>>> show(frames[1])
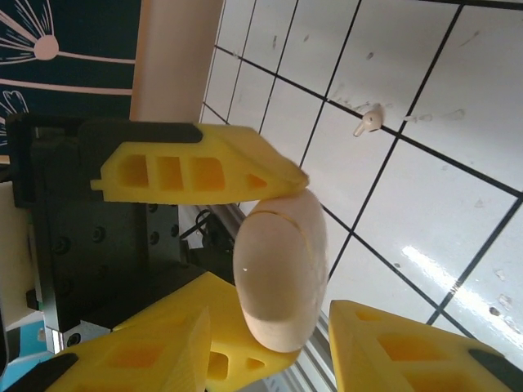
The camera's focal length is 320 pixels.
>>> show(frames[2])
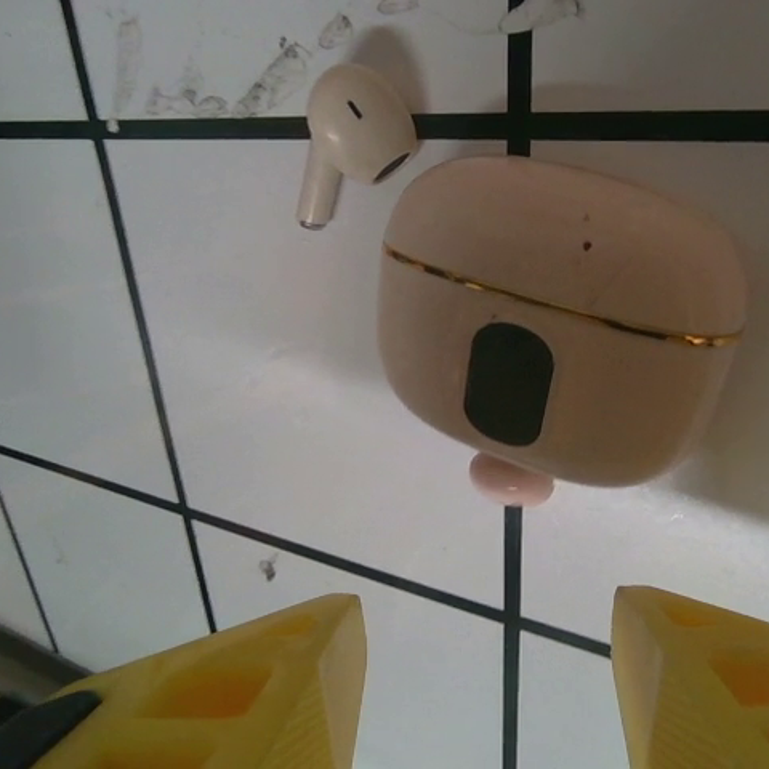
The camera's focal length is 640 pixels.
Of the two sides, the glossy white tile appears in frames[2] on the left.
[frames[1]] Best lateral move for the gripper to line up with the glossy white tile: right.
